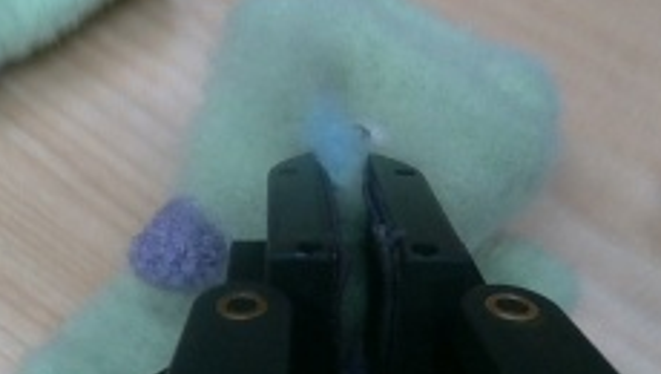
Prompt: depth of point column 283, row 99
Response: 0.094 metres.

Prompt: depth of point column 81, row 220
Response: 0.133 metres.

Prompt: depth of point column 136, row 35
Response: 0.152 metres.

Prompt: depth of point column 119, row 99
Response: 0.145 metres.

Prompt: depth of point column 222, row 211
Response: 0.094 metres.

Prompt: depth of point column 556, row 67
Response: 0.161 metres.

